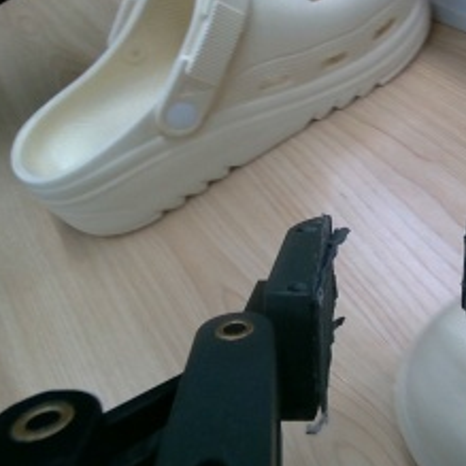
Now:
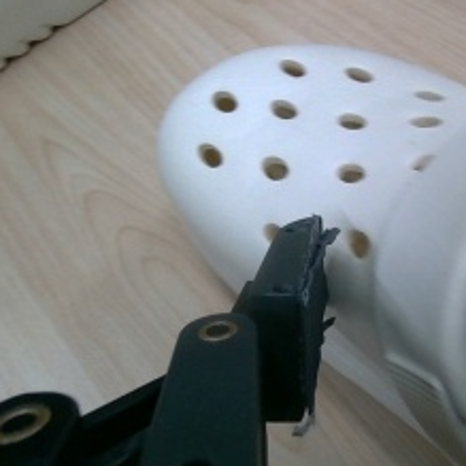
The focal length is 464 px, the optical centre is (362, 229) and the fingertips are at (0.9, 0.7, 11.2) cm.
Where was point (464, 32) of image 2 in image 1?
out of view
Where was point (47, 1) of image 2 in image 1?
[235, 146]
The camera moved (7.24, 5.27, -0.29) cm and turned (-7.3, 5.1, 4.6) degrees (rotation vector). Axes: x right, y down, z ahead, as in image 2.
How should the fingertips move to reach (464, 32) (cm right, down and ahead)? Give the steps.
In image 1: out of view, so can't triangulate
Depth by eye ≈ 22.3 cm
Right of the camera = (x - centre x) · depth / focal length = (464 - 362) · 22.3 / 464 = 4.9 cm
Down from the camera = (y - centre y) · depth / focal length = (32 - 229) · 22.3 / 464 = -9.5 cm
Offset = (right, down, depth) - fingertips = (4.9, -9.5, 22.3) - (0.9, 0.7, 11.2) = (4.0, -10.2, 11.1) cm
Between the fingers? no
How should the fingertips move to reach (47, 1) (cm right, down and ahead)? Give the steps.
In image 1: (235, 146)
Lens distortion: small
Without the rotation = (235, 146) rotated by (7.3, -5.1, -4.6) degrees = (175, 93)
Parallax in x = 175 - 47 = 128 px
Pixels from centre = 175 - 362 = -187 px
Depth = (focal length · move right - pixels from centre · move ahead) / parallax = (464 · 7.24 - (-187) · (-0.29)) / 128 = (3359.36 - 54.23) / 128 = 3305.13 / 128 = 25.8 cm
Right of the camera ≈ -17.7 cm
Down from the camera ≈ -12.9 cm
Offset = (right, down, depth) - fingertips = (-17.7, -12.9, 25.8) - (0.9, 0.7, 11.2) = (-18.6, -13.6, 14.6) cm
Between the fingers? no
